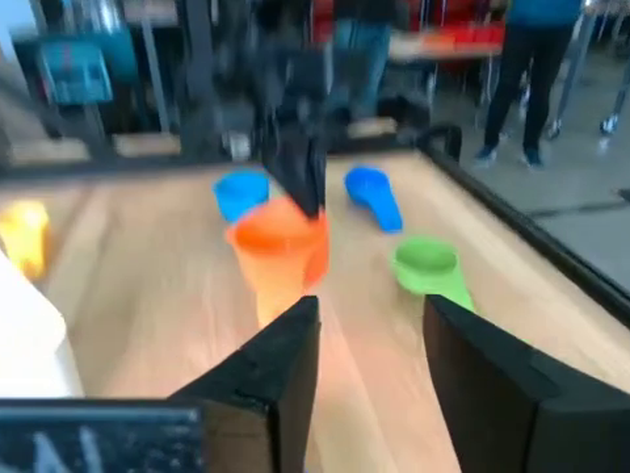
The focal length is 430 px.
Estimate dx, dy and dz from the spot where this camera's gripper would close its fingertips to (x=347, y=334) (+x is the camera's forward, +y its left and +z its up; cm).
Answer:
(26.4, -1.4, -6.7)

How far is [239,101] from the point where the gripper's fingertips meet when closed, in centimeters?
23.4

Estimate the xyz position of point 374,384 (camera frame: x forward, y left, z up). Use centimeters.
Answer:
(32.5, -4.6, -11.4)

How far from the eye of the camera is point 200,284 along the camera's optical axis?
1.448ft

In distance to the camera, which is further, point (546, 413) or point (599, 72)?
point (599, 72)

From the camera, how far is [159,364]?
0.347 meters

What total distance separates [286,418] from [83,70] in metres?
2.267

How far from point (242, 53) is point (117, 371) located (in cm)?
27.1

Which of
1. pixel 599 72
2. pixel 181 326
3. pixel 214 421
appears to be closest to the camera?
pixel 214 421

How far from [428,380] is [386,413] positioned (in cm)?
4.6

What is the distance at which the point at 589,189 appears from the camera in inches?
95.46

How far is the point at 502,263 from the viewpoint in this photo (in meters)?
0.456

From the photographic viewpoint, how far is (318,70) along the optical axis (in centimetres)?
31.4

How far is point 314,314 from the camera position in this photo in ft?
0.306

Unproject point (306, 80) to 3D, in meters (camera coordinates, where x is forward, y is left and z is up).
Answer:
(0.327, 0.006, 0.119)

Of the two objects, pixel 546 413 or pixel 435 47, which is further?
pixel 435 47

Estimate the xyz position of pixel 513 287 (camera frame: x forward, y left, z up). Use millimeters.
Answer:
(422, -201, -51)

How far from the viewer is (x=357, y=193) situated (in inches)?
22.63

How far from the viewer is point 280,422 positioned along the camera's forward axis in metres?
0.061

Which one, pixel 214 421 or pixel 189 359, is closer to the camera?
pixel 214 421

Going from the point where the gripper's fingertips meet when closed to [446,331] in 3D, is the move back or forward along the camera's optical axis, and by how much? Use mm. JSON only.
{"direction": "back", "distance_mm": 21}

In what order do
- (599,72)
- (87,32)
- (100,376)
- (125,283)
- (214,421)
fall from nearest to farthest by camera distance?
(214,421)
(100,376)
(125,283)
(87,32)
(599,72)

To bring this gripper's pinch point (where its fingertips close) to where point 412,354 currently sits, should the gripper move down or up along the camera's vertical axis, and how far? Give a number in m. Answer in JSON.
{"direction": "down", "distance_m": 0.078}

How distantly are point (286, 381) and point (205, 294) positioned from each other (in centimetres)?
37.9

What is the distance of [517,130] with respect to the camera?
3221 millimetres

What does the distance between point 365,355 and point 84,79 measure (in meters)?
2.088

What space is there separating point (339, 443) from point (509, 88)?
268.5 centimetres
